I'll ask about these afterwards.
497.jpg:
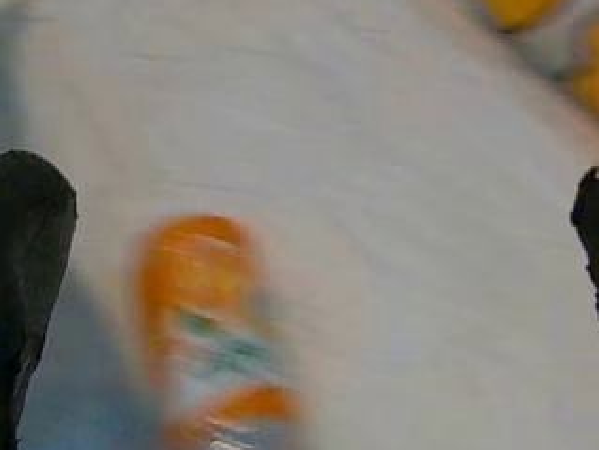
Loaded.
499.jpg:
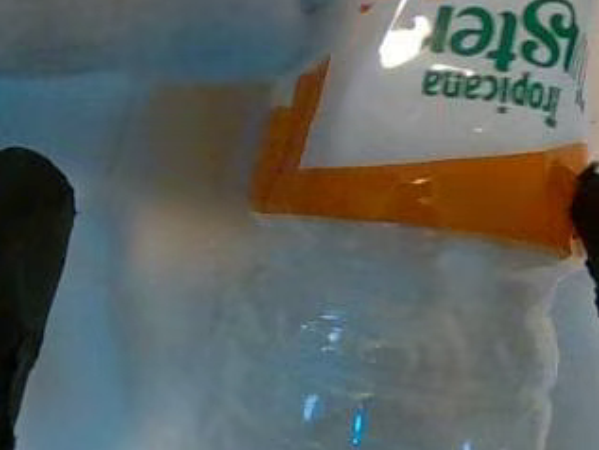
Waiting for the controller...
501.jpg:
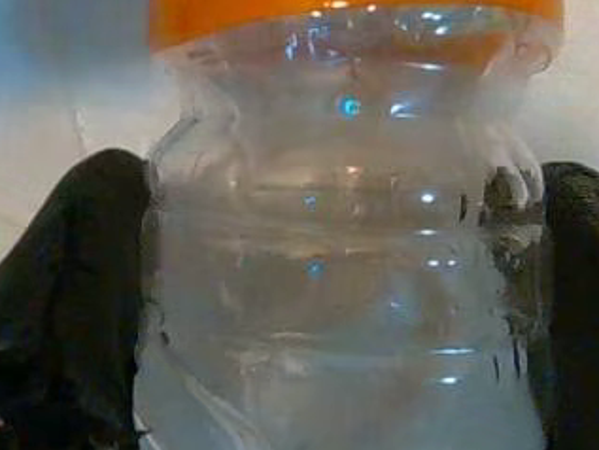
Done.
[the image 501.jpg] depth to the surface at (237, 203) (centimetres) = 8.3
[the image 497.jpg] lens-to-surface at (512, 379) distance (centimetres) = 34.0
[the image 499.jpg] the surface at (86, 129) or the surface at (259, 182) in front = surface at (259, 182)
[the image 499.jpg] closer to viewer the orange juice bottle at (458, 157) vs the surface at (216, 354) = orange juice bottle at (458, 157)
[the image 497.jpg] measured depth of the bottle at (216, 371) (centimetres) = 28.9
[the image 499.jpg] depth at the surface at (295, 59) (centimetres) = 10.1
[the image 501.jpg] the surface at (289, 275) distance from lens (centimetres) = 8.2
